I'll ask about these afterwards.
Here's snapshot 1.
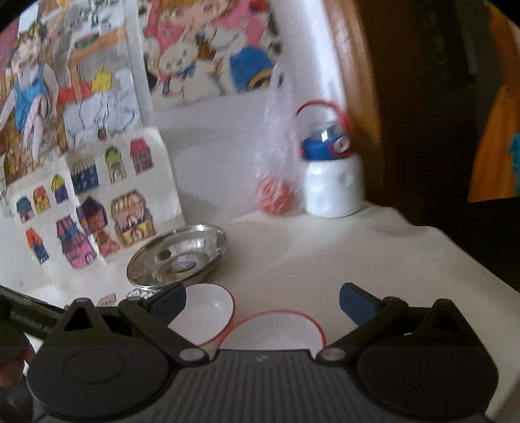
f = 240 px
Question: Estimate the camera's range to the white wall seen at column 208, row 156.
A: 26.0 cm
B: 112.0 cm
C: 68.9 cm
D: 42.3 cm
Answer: D

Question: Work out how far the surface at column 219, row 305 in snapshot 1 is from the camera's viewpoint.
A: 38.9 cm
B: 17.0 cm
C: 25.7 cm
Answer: C

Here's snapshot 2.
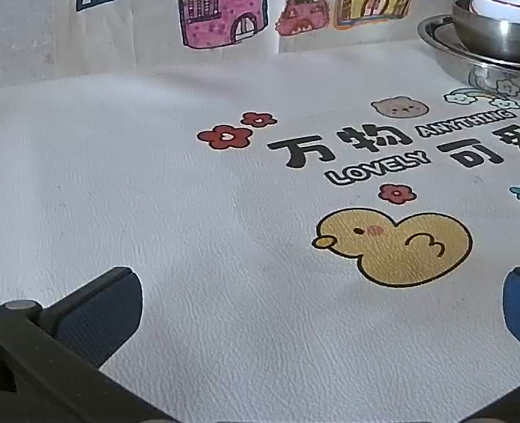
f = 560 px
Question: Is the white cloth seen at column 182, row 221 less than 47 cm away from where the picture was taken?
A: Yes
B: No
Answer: A

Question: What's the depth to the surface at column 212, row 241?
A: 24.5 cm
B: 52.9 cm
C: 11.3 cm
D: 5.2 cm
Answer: A

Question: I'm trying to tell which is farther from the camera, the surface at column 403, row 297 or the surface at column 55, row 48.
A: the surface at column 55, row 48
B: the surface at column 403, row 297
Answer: A

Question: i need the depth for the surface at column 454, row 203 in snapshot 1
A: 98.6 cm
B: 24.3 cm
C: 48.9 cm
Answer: C

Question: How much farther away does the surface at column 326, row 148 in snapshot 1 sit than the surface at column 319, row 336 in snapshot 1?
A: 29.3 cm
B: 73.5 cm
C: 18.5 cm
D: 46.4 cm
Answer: C

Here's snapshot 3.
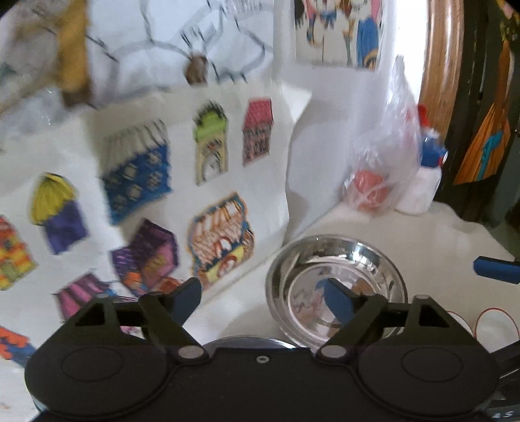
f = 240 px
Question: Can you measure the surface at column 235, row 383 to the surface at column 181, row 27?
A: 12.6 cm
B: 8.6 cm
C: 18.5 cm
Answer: C

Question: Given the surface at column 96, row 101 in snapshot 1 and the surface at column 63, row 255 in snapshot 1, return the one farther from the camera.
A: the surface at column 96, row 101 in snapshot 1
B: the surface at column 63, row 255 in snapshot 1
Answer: B

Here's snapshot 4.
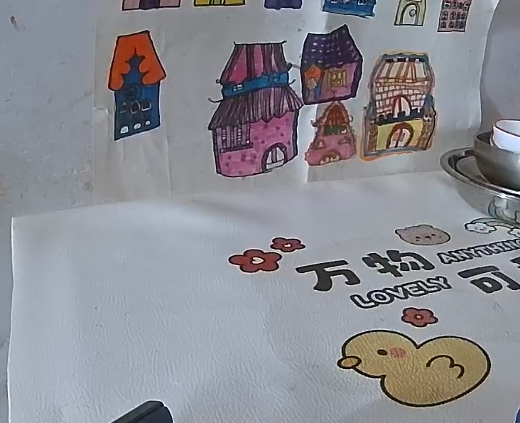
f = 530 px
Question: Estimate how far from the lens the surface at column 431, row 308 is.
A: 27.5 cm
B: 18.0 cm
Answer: A

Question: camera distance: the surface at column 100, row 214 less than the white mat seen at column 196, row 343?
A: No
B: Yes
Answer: A

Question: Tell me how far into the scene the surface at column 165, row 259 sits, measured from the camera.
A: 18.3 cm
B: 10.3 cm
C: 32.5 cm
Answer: C

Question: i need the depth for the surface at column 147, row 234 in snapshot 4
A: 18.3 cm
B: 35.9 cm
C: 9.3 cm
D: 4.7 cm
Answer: B

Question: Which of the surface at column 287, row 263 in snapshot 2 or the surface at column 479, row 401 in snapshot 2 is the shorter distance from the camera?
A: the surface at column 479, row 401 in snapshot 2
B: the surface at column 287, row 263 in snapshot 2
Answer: A

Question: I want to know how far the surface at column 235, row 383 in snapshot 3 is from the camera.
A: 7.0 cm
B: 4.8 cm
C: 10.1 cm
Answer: B

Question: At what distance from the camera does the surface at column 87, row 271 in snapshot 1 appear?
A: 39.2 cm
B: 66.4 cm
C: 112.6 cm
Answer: A

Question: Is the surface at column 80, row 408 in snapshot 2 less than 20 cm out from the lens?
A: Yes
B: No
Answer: A

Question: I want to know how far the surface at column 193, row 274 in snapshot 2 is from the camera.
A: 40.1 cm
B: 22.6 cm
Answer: B

